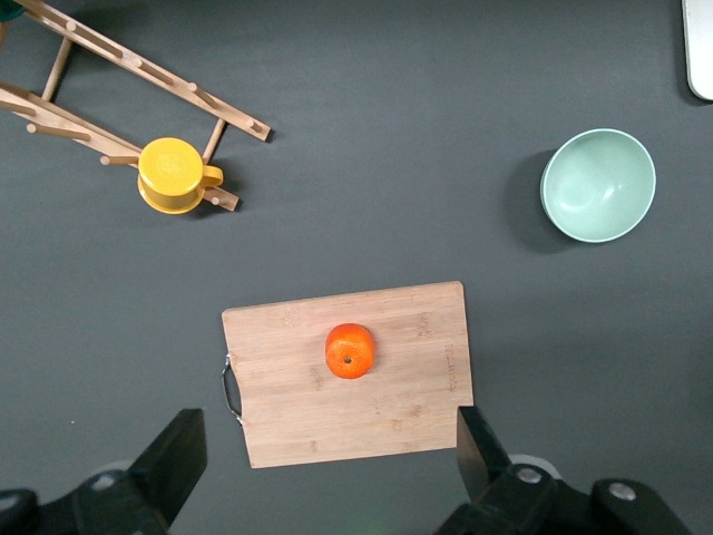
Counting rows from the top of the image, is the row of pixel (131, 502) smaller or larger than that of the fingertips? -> larger
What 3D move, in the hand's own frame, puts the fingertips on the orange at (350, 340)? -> left 0.1 in, down 2.2 in, forward 14.6 in
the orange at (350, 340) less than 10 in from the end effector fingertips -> no
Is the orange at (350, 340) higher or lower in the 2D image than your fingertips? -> higher
